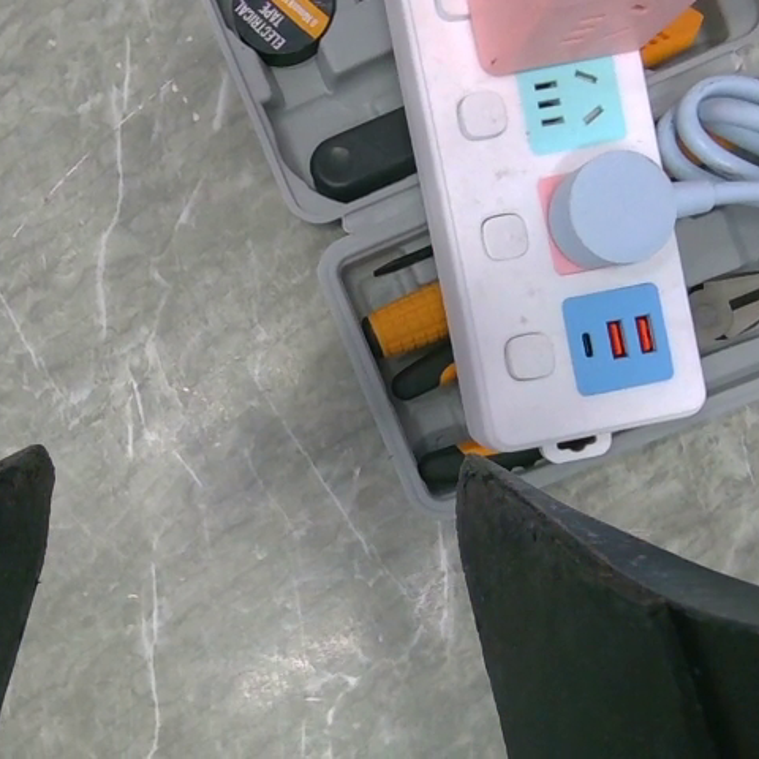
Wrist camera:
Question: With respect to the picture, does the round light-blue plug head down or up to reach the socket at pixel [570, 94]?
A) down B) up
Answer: B

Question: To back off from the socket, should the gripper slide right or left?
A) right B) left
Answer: B

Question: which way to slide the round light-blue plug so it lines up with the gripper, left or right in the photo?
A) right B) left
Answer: B

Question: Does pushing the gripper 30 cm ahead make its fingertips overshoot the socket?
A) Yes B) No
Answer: A

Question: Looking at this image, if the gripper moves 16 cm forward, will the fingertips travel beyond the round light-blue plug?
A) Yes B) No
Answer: A

